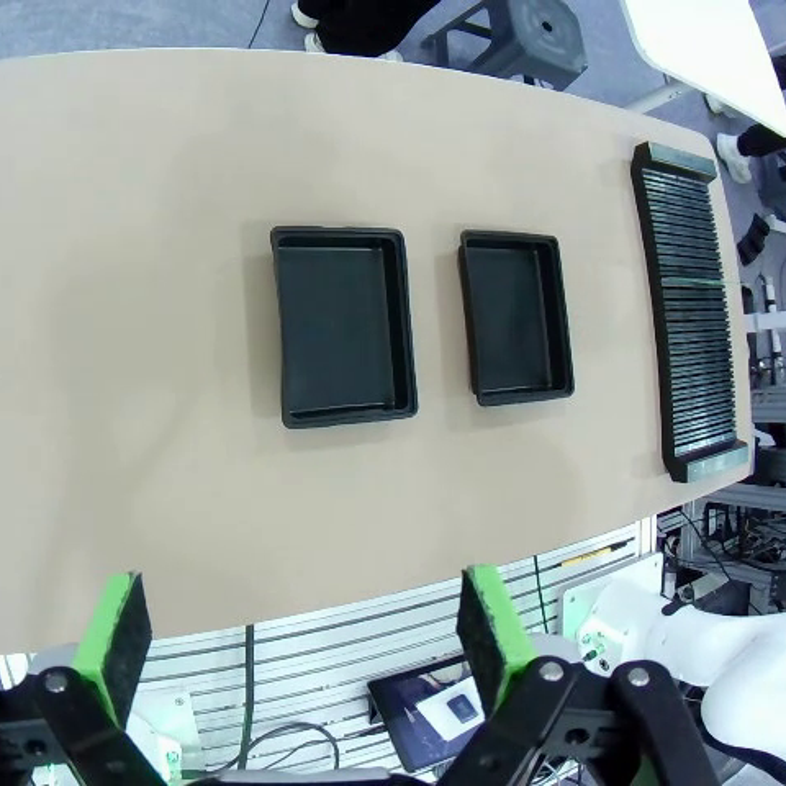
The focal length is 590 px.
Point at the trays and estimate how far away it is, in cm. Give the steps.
Location: (344, 303)
Edge pixels: (336, 228), (350, 422)
Span in the image = √((350 - 336)² + (422 - 228)²) = 195 px
True span ≈ 19.0 cm
Distance from the camera = focal length × true span / span in the image = 590 × 19.0 / 195 = 57.5 cm
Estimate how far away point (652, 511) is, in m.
0.728
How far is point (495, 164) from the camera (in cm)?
64.3
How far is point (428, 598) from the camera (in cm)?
77.6
